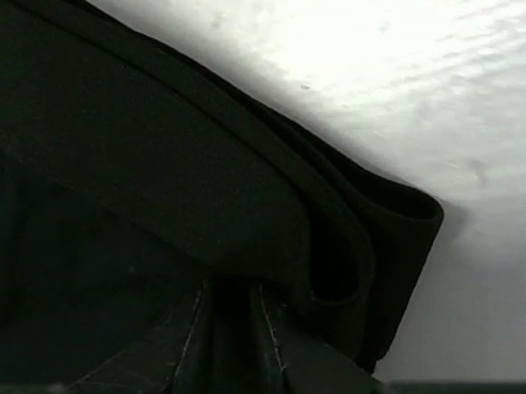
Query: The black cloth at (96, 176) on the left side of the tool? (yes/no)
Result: Yes.
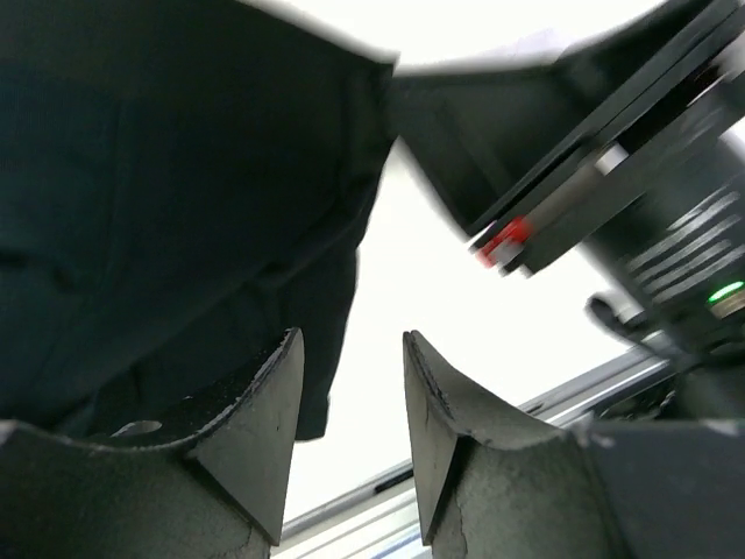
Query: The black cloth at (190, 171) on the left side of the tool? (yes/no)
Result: Yes.
